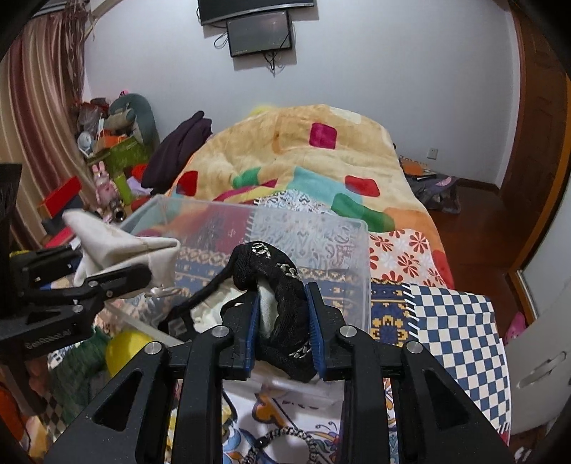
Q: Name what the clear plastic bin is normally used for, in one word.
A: Storage
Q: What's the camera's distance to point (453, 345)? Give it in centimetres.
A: 15.4
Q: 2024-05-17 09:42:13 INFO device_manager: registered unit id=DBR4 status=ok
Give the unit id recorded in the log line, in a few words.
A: The id is DBR4
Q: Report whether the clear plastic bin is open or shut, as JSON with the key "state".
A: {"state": "open"}
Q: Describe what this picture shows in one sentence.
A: Two black gripper arms reach into a clear plastic bin holding dark and white fabric, in a room with a bed covered in a colourful patterned blanket, a pile of toys on the left and grey walls.
